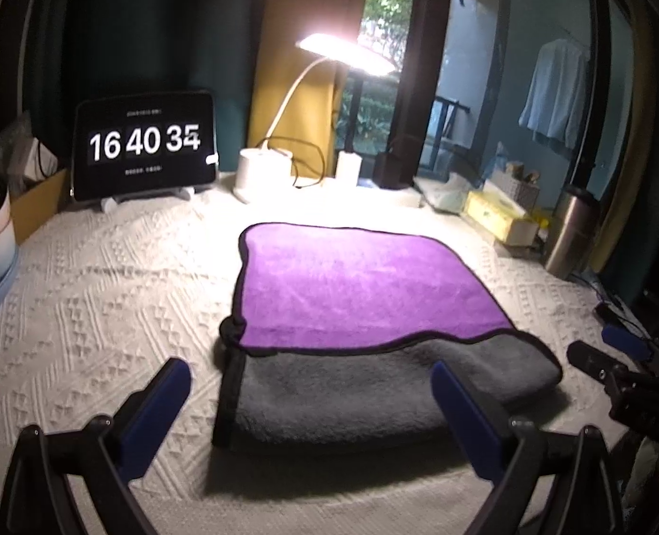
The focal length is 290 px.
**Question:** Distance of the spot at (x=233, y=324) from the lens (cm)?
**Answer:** 21.3

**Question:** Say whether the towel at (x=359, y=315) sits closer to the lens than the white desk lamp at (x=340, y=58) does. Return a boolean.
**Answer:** True

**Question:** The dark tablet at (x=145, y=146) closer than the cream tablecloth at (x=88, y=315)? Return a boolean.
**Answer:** False

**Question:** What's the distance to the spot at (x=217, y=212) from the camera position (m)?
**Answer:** 0.384

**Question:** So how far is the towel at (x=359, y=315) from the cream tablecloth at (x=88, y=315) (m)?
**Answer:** 0.245

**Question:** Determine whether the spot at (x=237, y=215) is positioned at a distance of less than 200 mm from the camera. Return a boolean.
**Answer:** False

